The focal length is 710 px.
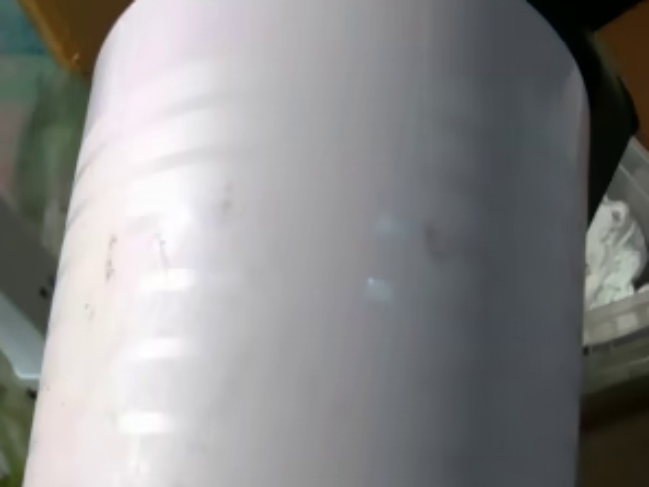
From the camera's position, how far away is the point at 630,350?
0.48m

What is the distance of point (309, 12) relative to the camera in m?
0.08

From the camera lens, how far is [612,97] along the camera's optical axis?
0.15 m

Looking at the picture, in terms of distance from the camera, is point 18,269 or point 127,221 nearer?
point 127,221

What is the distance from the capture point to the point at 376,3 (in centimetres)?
7.8

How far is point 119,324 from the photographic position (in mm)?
73

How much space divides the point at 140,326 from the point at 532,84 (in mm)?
52

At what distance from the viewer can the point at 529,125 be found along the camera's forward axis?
0.272ft

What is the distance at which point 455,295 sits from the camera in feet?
0.24

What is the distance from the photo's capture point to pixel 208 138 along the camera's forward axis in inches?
2.94

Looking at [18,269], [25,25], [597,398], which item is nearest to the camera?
[18,269]

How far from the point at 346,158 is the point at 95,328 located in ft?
0.11

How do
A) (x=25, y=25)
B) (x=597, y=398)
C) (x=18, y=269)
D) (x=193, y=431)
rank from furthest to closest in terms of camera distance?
(x=25, y=25) → (x=597, y=398) → (x=18, y=269) → (x=193, y=431)

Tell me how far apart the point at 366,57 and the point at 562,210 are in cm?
3.0

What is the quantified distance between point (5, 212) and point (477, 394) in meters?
0.39

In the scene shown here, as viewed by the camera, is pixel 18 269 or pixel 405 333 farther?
pixel 18 269

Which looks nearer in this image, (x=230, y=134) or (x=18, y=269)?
(x=230, y=134)

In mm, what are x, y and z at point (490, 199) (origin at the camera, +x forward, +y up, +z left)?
(76, 4, -17)

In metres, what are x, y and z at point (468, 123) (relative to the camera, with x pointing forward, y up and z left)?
(0.077, 0.013, -0.015)

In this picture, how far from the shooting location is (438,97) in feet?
0.25

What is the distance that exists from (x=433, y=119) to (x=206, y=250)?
0.089ft

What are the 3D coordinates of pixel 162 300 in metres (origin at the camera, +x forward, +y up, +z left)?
(0.071, -0.006, 0.016)
